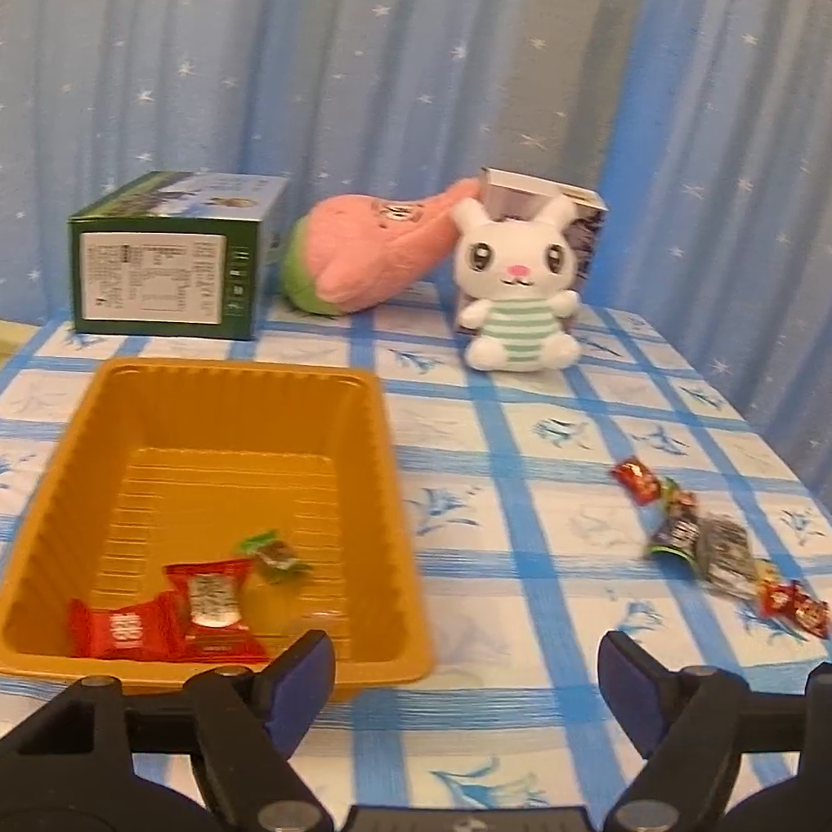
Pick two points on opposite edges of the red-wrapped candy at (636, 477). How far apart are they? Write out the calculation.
Actual size ≈ 4.5 cm
Edge pixels: (621, 460), (655, 499)
Size in the image = √((655 − 621)² + (499 − 460)²) = 52 px
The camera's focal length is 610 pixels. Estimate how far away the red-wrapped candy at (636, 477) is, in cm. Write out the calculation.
Depth = focal length × actual size ÷ size in the image = 610 × 4.5 ÷ 52 = 52.8 cm
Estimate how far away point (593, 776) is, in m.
0.300
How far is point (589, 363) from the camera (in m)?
0.703
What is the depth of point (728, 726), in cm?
7.8
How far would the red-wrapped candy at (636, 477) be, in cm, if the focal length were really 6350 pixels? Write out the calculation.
Depth = focal length × actual size ÷ size in the image = 6350 × 4.5 ÷ 52 = 549.5 cm
